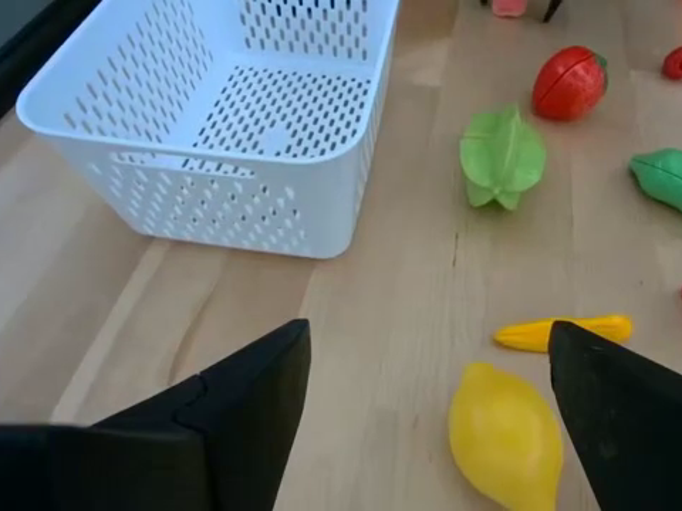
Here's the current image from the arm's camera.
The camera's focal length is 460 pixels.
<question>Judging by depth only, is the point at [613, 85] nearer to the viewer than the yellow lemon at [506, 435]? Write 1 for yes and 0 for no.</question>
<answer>0</answer>
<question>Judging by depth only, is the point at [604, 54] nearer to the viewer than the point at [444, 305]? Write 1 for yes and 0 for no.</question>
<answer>0</answer>
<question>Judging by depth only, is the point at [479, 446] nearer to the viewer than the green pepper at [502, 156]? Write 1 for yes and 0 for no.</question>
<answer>1</answer>
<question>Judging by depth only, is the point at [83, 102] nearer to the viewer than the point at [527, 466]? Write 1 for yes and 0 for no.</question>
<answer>0</answer>
